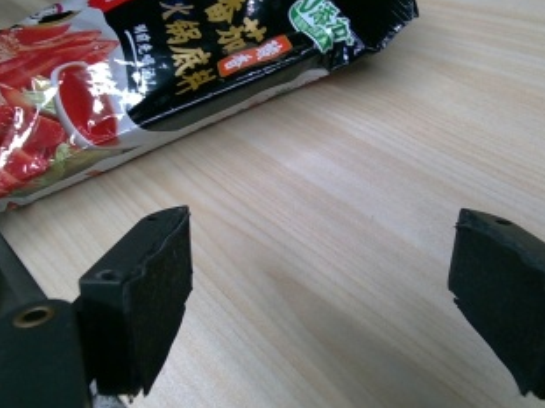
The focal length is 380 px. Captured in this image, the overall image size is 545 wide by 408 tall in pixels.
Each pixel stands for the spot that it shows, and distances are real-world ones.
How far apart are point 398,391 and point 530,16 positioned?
169mm

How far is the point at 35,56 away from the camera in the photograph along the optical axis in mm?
182

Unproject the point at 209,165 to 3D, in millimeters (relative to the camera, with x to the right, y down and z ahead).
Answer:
(-29, -18, 177)

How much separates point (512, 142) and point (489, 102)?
0.83 inches

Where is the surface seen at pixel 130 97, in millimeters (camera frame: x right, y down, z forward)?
(-61, -46, 166)

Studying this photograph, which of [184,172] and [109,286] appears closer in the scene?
[109,286]

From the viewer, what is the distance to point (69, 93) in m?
0.168

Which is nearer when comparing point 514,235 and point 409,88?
point 514,235

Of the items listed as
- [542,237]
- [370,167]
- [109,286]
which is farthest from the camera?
[370,167]

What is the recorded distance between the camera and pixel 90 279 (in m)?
0.063

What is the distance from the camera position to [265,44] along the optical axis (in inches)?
6.70

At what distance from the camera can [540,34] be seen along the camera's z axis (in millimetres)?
160

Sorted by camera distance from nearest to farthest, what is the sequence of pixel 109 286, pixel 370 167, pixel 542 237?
pixel 109 286
pixel 542 237
pixel 370 167

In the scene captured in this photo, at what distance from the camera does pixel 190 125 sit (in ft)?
0.574

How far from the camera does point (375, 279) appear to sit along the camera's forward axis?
0.133 meters

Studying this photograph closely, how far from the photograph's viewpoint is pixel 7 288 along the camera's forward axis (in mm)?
207

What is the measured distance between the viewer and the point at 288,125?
17.5cm

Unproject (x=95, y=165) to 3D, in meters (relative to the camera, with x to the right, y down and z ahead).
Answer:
(-0.079, -0.017, 0.172)

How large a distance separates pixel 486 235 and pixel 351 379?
67 mm

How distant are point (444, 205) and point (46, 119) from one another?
0.166 meters

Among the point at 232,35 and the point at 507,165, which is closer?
the point at 507,165

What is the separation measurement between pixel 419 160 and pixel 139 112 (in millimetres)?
118

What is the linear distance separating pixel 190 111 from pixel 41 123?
6.4 centimetres
